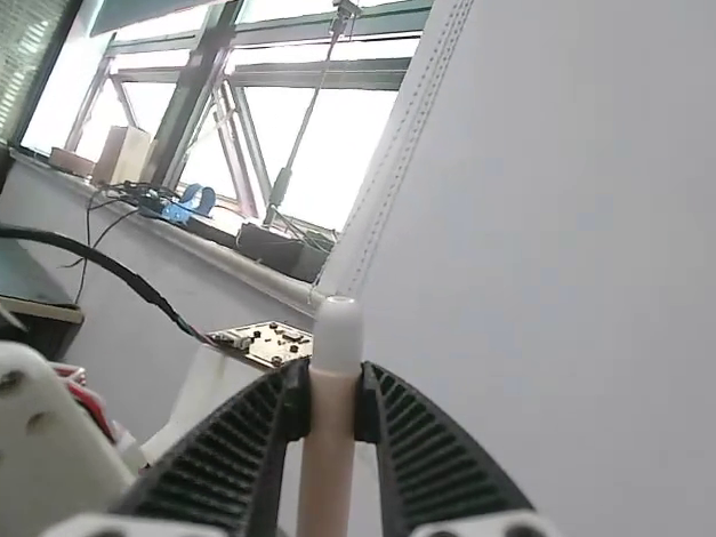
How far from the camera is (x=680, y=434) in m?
0.400

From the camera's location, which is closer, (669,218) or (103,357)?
(669,218)

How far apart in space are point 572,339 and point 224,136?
3.797ft

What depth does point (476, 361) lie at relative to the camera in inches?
20.70

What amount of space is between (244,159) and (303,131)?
28.0 cm

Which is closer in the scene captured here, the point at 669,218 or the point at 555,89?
the point at 669,218

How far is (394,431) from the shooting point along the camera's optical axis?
10.2 centimetres

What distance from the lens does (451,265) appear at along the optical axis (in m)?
0.580

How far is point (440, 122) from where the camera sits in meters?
0.653

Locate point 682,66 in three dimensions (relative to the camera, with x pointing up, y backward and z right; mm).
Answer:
(189, -478, 305)

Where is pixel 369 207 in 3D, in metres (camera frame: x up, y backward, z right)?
(0.082, -0.691, 0.015)

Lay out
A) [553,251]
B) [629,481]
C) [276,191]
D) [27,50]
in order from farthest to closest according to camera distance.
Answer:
[27,50] → [276,191] → [553,251] → [629,481]

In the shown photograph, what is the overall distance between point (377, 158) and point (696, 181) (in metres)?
0.383

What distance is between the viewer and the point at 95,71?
229.5cm

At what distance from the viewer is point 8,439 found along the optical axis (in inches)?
3.92

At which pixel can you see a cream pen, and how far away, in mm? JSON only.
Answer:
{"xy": [336, 330], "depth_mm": 125}

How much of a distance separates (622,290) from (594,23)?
299 millimetres

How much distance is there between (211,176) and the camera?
1385 mm
